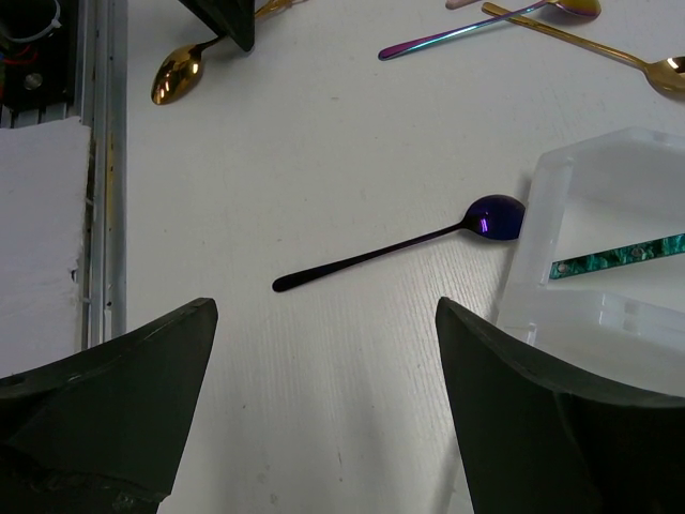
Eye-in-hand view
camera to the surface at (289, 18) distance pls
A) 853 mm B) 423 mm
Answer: B)
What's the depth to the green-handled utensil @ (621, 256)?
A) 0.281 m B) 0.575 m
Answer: A)
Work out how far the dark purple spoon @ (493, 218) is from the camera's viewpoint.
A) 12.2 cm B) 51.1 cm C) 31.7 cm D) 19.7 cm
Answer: C)
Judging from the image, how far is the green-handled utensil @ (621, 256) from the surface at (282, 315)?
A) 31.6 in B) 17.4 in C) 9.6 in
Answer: C)
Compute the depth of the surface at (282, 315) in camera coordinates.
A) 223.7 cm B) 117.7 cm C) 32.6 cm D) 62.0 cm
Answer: C)
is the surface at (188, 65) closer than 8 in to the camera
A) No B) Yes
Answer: A)
